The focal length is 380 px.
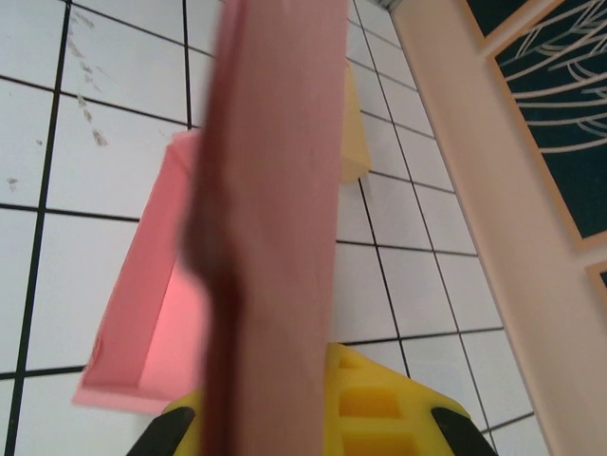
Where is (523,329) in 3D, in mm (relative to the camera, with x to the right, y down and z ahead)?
(293, 129, 495)

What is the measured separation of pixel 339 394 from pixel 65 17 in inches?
14.81

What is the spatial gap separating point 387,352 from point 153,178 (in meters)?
0.258

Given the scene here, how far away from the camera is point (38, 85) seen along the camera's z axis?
0.888 feet

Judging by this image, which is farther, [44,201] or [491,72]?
[491,72]

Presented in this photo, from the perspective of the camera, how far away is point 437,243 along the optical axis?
47.6 cm

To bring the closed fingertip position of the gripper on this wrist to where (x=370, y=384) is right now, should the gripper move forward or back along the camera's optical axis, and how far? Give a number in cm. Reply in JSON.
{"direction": "back", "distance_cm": 2.2}

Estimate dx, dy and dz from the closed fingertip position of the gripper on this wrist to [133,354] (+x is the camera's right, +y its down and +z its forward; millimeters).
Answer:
(-92, 31, 104)

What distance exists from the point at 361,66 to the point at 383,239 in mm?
293

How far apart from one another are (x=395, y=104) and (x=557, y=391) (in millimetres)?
441

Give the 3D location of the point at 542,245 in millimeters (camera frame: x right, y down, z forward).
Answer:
(314, 18, 489)

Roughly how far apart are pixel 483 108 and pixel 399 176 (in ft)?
0.697

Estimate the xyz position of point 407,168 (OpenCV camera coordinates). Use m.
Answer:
(0.142, -0.086, 0.511)

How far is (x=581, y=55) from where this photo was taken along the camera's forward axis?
1.561ft

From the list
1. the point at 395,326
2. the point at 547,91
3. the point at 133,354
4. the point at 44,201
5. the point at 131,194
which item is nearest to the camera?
the point at 133,354

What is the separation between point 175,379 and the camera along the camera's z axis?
0.202 meters

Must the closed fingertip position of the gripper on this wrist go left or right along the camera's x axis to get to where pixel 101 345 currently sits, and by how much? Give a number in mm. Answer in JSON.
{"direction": "left", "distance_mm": 98}

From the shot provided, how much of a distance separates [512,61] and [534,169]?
0.172 meters

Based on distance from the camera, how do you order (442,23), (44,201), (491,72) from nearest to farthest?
(44,201), (491,72), (442,23)

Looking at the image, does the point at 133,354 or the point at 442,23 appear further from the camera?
the point at 442,23

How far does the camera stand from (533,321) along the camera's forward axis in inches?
19.17

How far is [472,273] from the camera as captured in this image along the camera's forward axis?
0.492 m

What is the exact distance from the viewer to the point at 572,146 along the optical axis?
0.473 metres

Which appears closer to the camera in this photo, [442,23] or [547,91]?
[547,91]

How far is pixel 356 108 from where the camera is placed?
1.377 ft

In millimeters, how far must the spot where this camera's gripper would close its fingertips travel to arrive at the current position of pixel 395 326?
298

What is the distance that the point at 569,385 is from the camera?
1.469 ft
